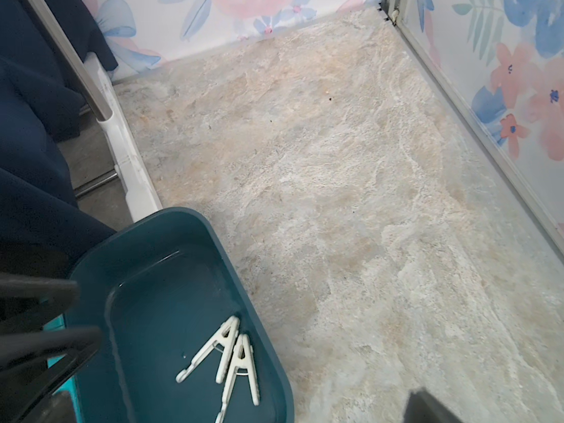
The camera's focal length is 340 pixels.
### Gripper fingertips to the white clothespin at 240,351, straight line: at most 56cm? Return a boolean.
True

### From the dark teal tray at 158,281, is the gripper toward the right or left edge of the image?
Right

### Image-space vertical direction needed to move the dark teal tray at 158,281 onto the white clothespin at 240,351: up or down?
Down

